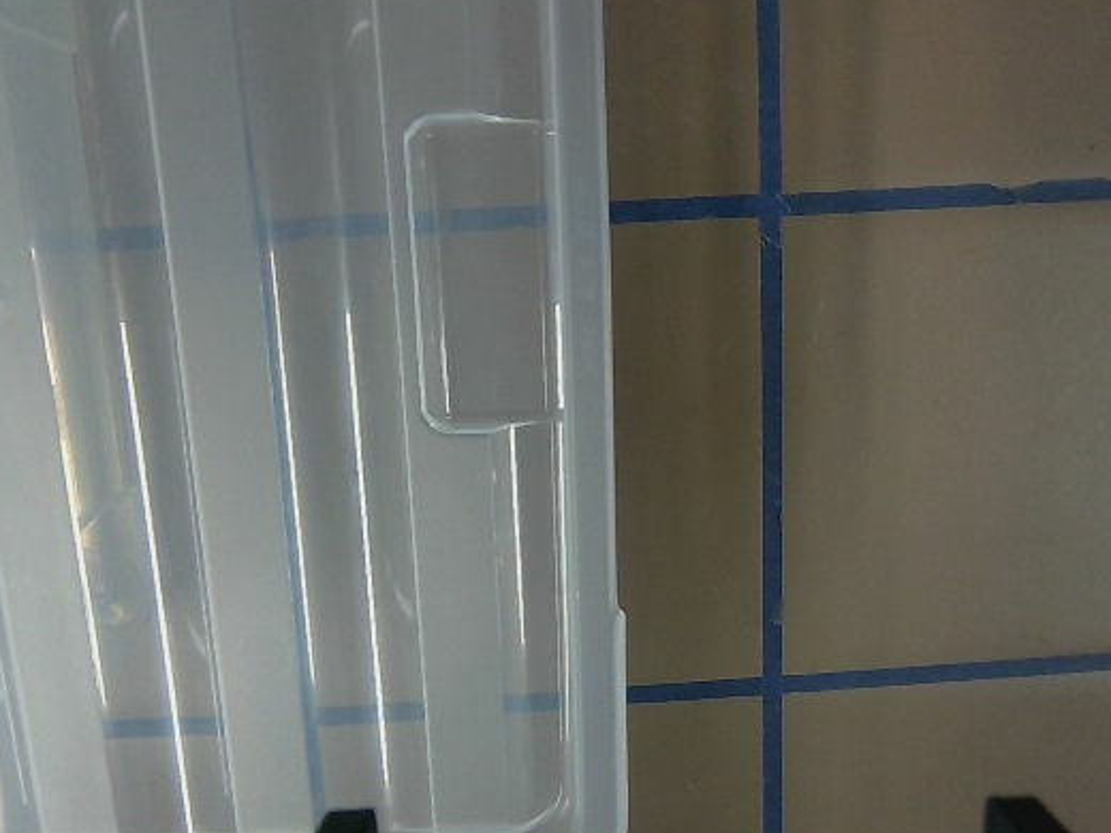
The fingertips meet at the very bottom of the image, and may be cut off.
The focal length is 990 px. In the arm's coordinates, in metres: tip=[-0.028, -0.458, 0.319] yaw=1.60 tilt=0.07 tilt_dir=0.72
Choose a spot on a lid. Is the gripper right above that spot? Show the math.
Lid: pixel (263, 402)
Spot straight below the gripper: (613, 549)
Error right in the image: about -0.155 m
Error up in the image: about 0.041 m
Image right, in the arm's axes = (cos(yaw), sin(yaw)) = (cos(1.60), sin(1.60)) = (-0.029, 1.000)
Image up, in the arm's axes = (-sin(yaw), cos(yaw)) = (-1.000, -0.029)
Move = error right * image right + error up * image up = -0.155 * (-0.029, 1.000) + 0.041 * (-1.000, -0.029) = (-0.037, -0.156) m
Goal = tip + move = (-0.028, -0.458) + (-0.037, -0.156) = (-0.065, -0.614) m
Length of the move = sqrt((-0.037)^2 + (-0.156)^2) = 0.160 m
Lined up (within 0.02 m)? 0.160 >= 0.02, so no
